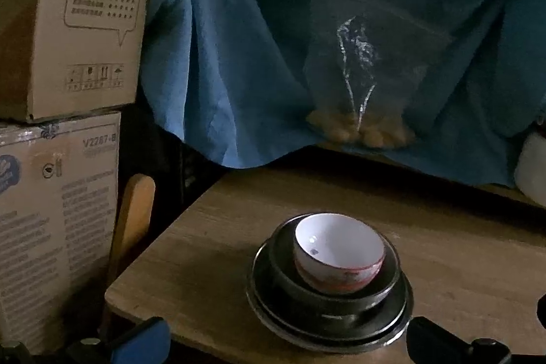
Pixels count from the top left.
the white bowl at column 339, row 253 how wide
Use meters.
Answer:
0.085 meters.
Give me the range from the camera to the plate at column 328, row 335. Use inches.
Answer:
11.8 inches.
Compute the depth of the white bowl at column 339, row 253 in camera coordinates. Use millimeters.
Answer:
327 millimeters.
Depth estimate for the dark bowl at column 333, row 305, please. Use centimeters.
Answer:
30.7 centimeters.
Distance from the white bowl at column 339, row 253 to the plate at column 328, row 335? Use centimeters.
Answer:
7.4 centimeters.
